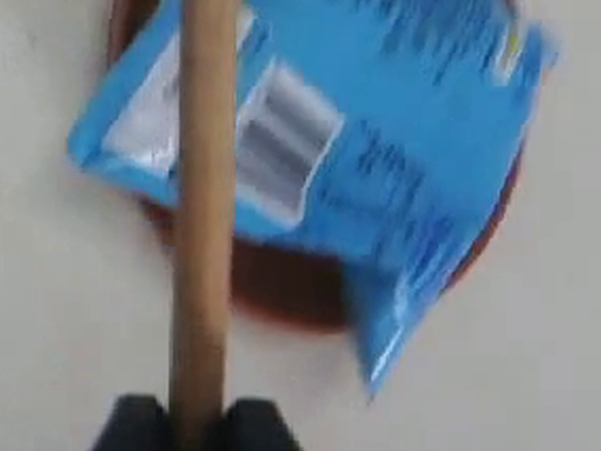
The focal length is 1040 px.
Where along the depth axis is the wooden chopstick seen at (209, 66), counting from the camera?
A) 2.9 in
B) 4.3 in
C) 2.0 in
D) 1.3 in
B
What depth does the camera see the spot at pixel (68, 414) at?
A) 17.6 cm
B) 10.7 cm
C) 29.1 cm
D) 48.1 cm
C
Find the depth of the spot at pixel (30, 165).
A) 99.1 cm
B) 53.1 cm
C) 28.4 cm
C
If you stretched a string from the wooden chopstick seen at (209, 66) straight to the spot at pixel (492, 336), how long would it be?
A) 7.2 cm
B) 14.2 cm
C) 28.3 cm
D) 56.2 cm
C
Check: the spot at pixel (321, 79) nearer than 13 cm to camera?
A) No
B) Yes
A
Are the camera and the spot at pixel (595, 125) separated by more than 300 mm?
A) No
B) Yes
B
